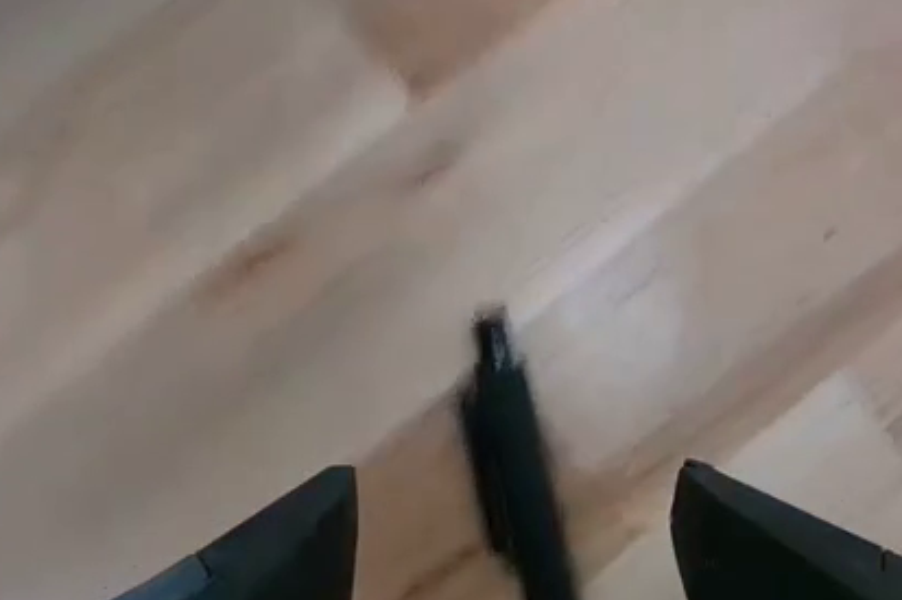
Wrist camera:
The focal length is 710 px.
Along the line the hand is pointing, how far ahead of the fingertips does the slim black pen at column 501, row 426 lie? 0.7 in.
